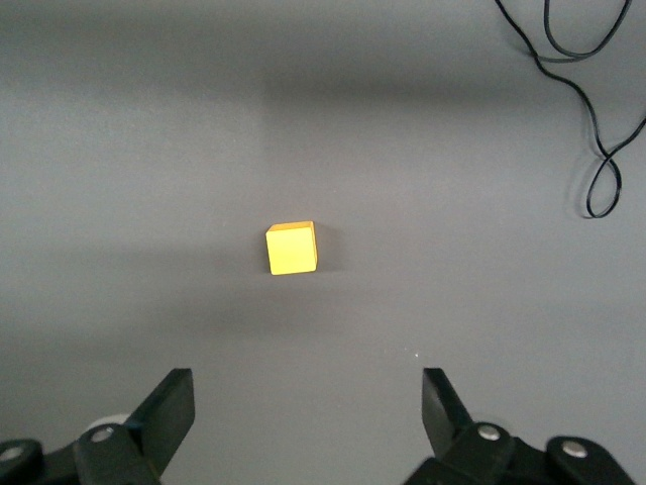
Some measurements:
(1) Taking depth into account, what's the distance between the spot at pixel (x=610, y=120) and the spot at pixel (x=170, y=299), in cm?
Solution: ~57.3 cm.
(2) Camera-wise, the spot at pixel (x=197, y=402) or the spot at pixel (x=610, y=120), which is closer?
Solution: The spot at pixel (x=610, y=120).
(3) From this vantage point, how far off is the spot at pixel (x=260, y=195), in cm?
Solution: ~47.1 cm.
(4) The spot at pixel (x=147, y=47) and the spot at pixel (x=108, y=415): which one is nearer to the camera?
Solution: The spot at pixel (x=147, y=47).
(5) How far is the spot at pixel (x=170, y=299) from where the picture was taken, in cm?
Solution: ~49.8 cm.
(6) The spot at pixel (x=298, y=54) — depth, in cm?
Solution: ~43.9 cm.
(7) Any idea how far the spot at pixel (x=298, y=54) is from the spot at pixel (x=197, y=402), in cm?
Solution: ~46.1 cm.
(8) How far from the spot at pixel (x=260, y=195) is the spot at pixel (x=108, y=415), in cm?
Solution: ~37.4 cm.
